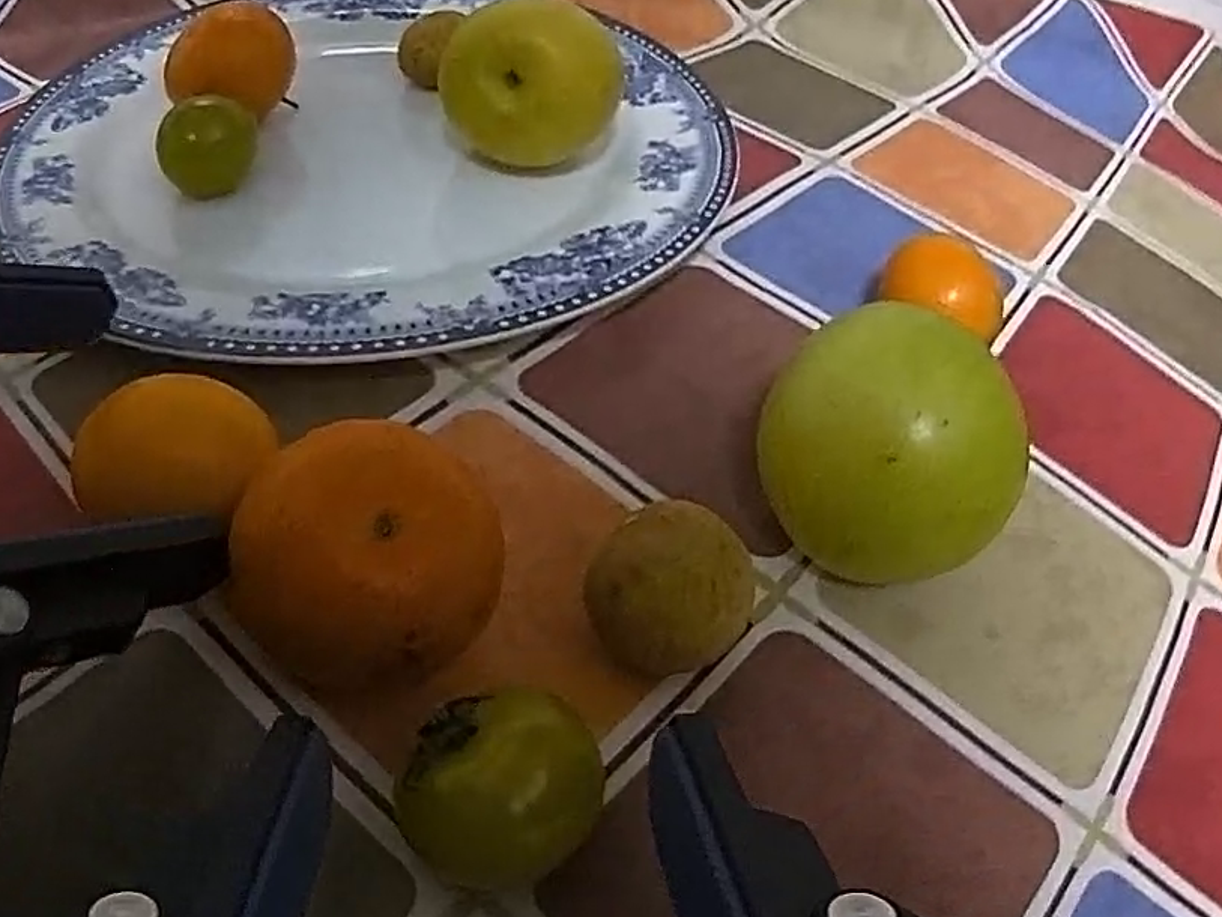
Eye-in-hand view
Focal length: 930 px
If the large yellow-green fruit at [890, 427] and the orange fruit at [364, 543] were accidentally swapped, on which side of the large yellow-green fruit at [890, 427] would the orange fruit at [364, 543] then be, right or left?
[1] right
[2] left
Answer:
[1]
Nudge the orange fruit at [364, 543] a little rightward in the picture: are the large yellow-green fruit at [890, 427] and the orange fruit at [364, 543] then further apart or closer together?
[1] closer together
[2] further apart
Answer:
[1]
